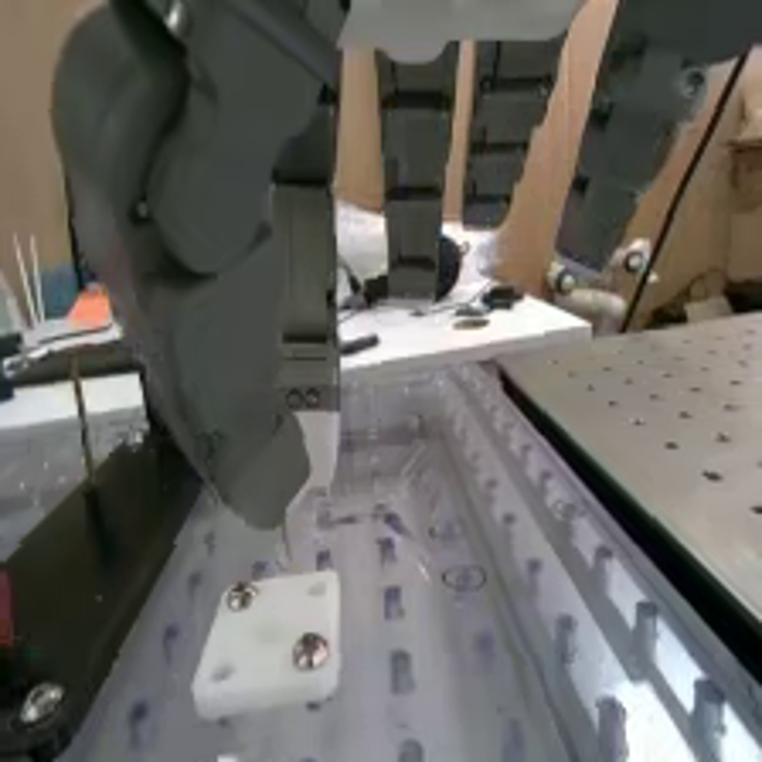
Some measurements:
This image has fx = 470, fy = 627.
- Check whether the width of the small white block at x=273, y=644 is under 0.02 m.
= no
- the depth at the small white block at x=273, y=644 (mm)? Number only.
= 134
